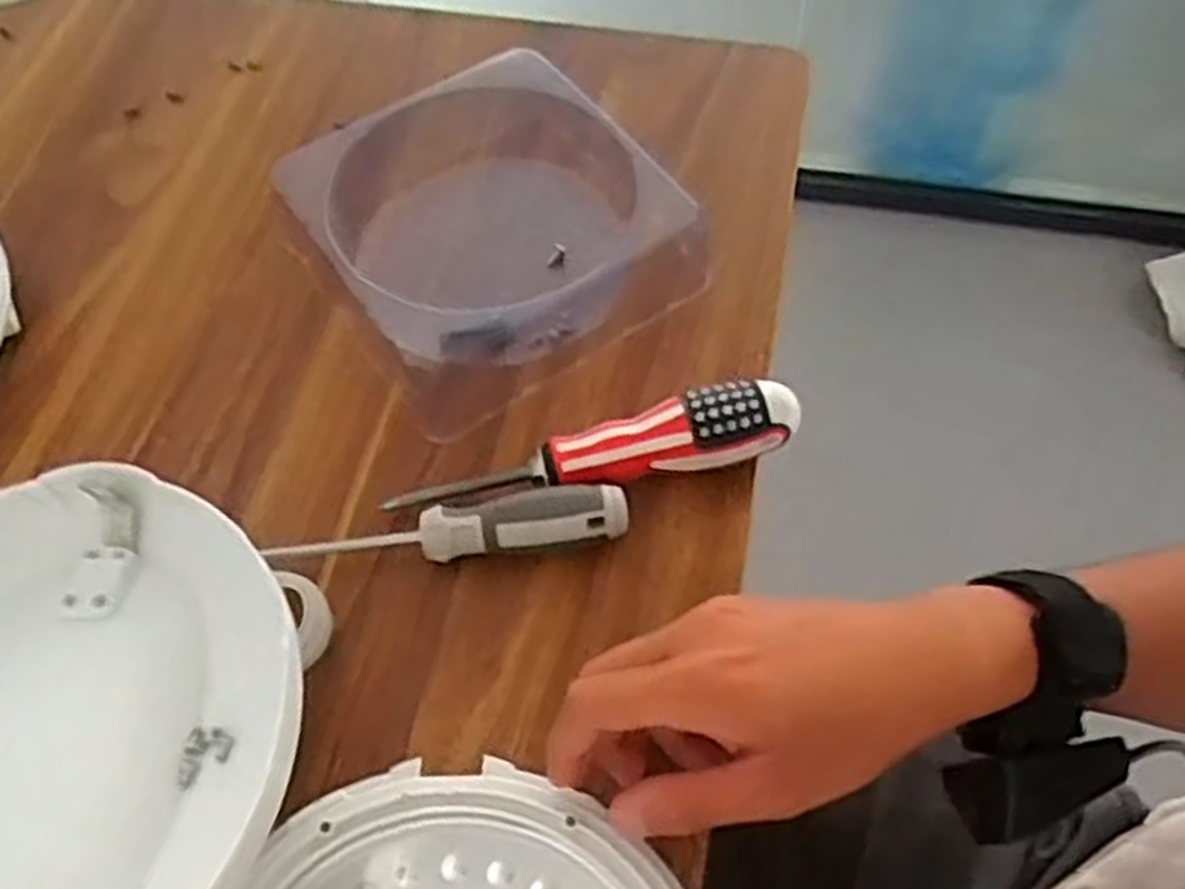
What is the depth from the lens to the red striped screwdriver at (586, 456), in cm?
44.2
